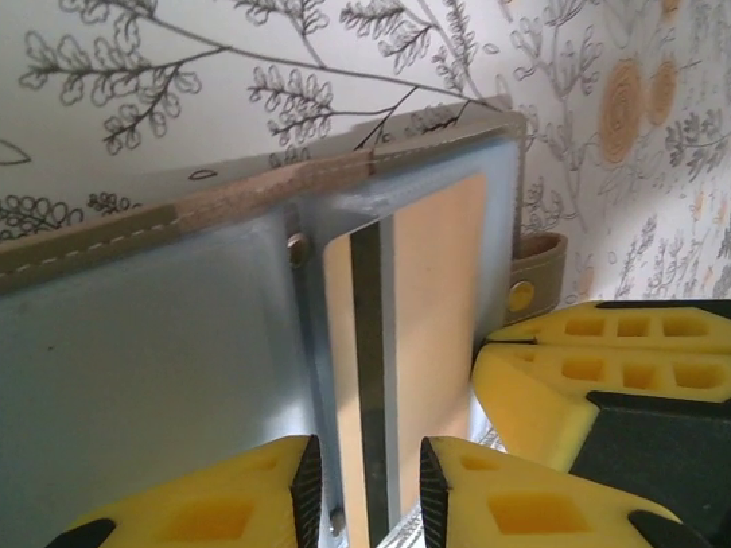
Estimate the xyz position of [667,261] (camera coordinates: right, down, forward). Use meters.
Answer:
(0.162, -0.007, 0.281)

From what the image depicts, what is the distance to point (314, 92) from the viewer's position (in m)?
0.10

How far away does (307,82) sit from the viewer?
0.323 feet

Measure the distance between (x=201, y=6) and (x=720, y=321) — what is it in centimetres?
13.9

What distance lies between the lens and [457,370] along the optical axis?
0.458 feet

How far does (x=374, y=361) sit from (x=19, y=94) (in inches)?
3.04

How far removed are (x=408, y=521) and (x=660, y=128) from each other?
0.638 feet

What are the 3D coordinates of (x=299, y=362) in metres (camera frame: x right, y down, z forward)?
(-0.013, 0.017, 0.101)

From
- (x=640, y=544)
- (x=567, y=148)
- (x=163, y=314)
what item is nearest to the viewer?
(x=640, y=544)

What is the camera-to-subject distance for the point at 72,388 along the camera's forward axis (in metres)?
0.07

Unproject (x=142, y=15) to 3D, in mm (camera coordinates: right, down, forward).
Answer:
(-33, -38, 76)

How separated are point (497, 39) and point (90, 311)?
11.7 centimetres

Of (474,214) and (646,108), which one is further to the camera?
(646,108)

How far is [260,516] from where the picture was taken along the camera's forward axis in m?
0.06

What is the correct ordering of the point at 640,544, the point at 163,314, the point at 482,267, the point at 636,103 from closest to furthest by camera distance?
the point at 640,544, the point at 163,314, the point at 482,267, the point at 636,103

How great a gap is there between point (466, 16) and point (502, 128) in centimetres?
2.9

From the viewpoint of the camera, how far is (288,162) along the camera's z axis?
0.328 ft

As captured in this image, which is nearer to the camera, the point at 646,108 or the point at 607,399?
the point at 607,399

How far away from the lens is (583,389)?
119 millimetres

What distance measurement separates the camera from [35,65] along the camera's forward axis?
69 mm

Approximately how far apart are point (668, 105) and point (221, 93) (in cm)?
21.7

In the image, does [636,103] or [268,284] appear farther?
[636,103]

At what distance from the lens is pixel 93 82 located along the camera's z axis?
7.4cm
